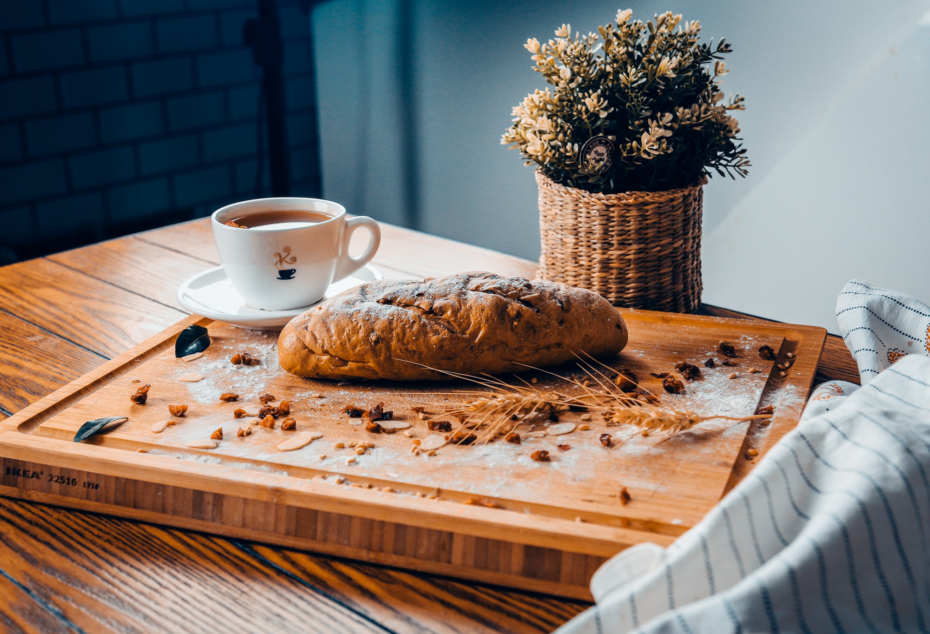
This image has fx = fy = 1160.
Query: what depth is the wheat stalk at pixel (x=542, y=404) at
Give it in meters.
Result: About 0.785 meters.
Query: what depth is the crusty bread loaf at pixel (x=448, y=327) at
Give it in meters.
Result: About 0.825 meters.
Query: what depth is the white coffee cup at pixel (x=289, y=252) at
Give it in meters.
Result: About 0.909 meters.
